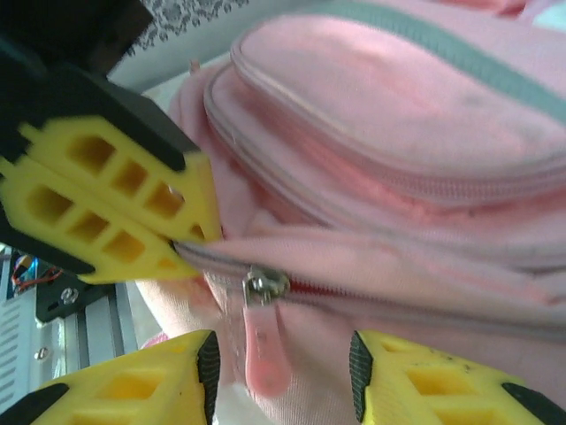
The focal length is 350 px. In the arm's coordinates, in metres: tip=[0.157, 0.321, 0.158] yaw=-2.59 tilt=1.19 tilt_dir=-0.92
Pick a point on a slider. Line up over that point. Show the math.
Slider: at (265, 286)
Spot straight below the gripper: (302, 373)
Error right in the picture ≈ -0.006 m
Error up in the picture ≈ 0.018 m
Picture right, in the arm's axes = (cos(yaw), sin(yaw)) = (cos(-2.59), sin(-2.59)) = (-0.852, -0.524)
Picture up, in the arm's axes = (-sin(yaw), cos(yaw)) = (0.524, -0.852)
Move = error right · picture right + error up · picture up = -0.006 · (-0.852, -0.524) + 0.018 · (0.524, -0.852) = (0.015, -0.012) m
Goal = tip + move = (0.157, 0.321) + (0.015, -0.012) = (0.172, 0.309) m
Distance to move = √(0.015² + (-0.012)²) = 0.019 m
Lined up before moving (within 0.02 m)? 0.019 < 0.02, so yes
